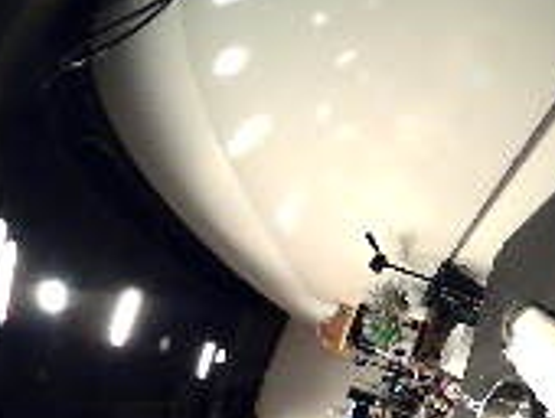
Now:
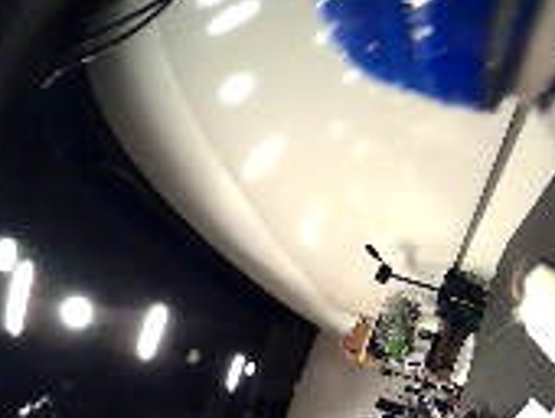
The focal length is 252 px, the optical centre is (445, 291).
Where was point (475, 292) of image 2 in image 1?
[467, 284]
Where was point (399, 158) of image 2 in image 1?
[416, 152]
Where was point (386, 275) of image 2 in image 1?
[381, 265]
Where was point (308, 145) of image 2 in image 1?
[320, 129]
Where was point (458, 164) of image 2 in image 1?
[474, 165]
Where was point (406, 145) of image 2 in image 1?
[426, 141]
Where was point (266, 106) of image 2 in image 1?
[281, 84]
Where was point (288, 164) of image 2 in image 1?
[293, 146]
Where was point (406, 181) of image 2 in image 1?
[418, 175]
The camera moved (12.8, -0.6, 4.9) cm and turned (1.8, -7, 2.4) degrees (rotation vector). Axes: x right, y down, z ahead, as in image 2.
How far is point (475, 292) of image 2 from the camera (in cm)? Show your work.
In image 1: (467, 284)
Lens distortion: small
Without the rotation = (467, 284) rotated by (-1.8, 7, -2.4) degrees = (498, 290)
Parallax in x = 498 - 475 = 23 px
Pixels from centre = 498 - 445 = 53 px
Depth = (focal length * move right - pixels from centre * move ahead) / parallax = (252 * 12.8 - 53 * 4.9) / 23 = (3225.6 - 259.7) / 23 = 2965.9 / 23 = 129.0 cm
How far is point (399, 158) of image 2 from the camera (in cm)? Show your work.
In image 1: (416, 152)
Lens distortion: too large to triangulate
Depth by eye ≈ 74.7 cm
